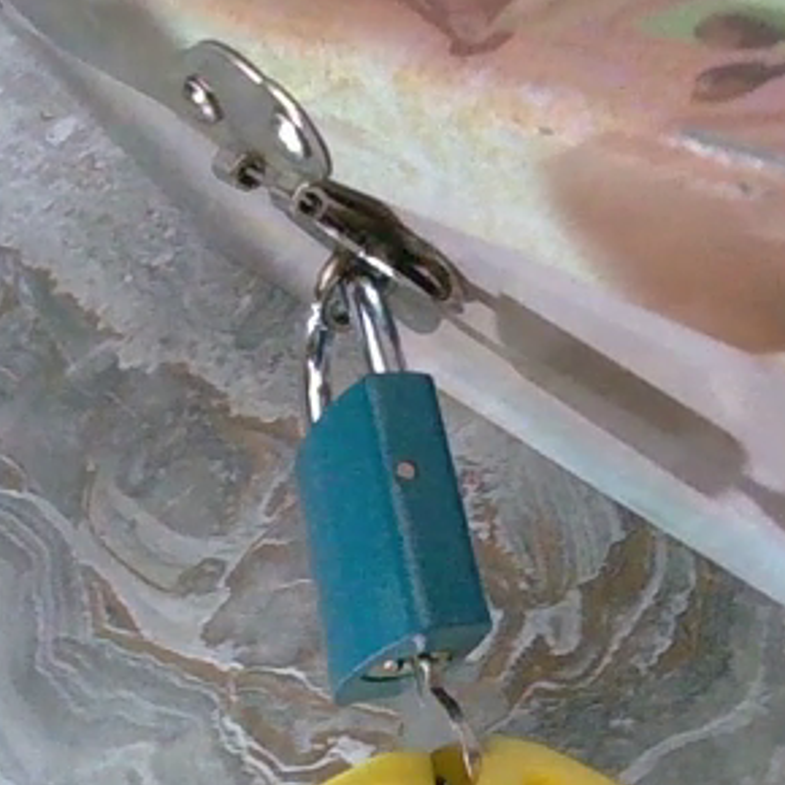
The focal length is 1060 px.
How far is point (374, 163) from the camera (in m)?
0.082
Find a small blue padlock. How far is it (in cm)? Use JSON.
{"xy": [385, 512], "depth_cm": 9.0}
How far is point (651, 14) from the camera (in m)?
0.061
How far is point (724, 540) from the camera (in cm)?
12.0
